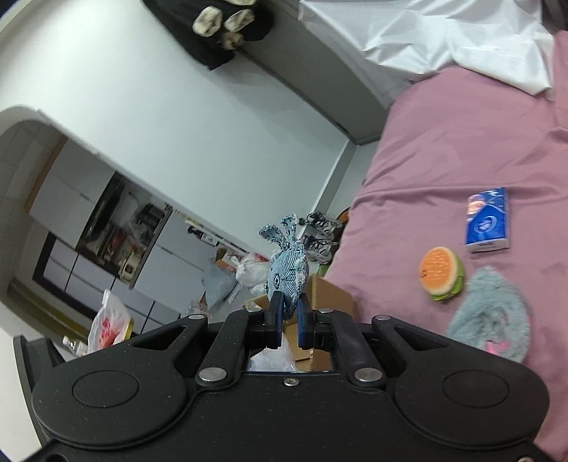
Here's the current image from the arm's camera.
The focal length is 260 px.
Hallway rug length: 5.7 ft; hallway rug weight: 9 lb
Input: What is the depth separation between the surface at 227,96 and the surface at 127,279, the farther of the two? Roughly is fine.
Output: That's about 0.9m.
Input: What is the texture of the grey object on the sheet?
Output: Soft and fuzzy
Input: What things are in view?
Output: A black gripper, a blue patterned fabric item, a cardboard box, a small blue and white box, an orange and green round object, a fuzzy grey object, shoes, plastic bags and a pink sheet are in view.
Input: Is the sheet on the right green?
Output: No, it's pink.
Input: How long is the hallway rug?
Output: The hallway rug is 5.7 ft long.
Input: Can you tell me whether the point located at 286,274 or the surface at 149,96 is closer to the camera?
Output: The point located at 286,274, by the look of it.
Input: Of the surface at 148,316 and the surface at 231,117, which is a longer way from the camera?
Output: Looks like the surface at 148,316.
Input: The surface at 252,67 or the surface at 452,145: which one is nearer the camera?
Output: It's the surface at 452,145.
